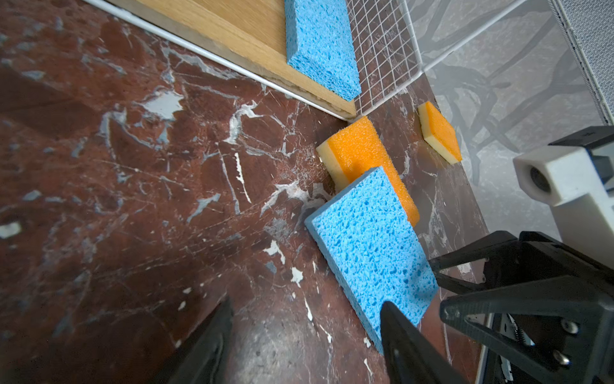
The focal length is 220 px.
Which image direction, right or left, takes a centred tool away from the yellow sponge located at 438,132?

left

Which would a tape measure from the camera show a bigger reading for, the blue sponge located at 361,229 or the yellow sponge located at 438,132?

the yellow sponge

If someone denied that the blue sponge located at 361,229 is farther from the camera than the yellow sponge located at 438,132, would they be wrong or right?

right

